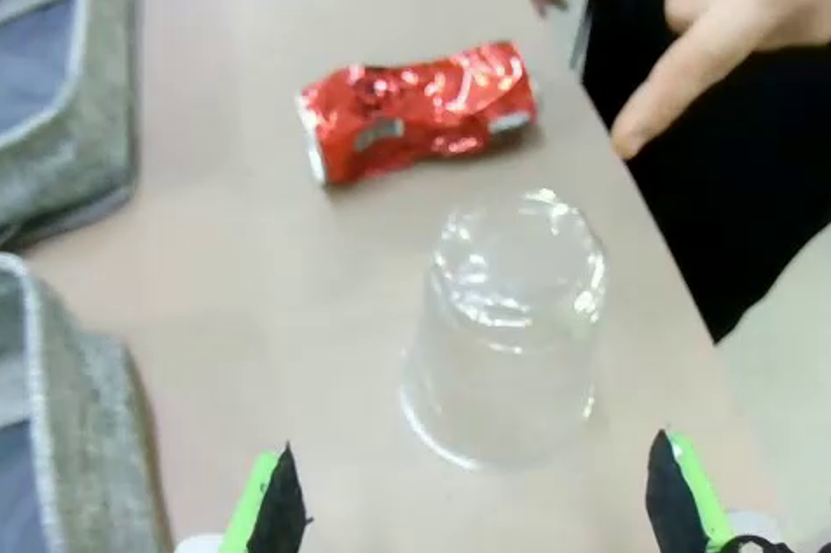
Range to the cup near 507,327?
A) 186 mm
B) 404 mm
A) 186 mm
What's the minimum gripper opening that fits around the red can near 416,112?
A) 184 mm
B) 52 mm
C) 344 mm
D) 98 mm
B) 52 mm
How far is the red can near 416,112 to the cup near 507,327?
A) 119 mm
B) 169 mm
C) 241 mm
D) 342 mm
B) 169 mm
